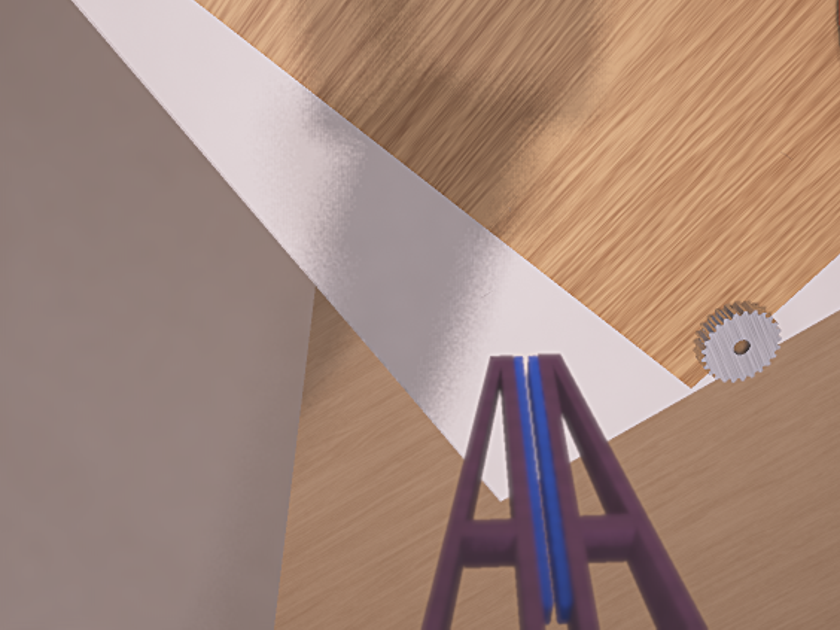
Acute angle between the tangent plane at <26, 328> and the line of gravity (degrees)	0
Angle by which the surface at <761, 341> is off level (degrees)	0
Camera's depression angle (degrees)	60
